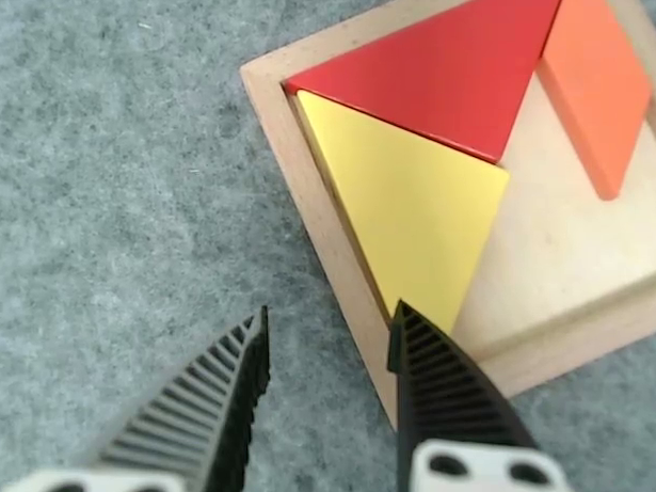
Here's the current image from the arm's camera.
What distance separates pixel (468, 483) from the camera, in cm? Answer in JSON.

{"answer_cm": 6.6}

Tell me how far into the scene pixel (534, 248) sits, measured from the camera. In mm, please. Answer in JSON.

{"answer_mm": 138}

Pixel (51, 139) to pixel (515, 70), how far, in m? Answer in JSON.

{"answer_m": 0.139}

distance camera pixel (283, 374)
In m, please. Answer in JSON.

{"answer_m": 0.138}

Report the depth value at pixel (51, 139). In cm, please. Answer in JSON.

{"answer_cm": 14.7}

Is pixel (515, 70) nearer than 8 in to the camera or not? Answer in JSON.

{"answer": true}

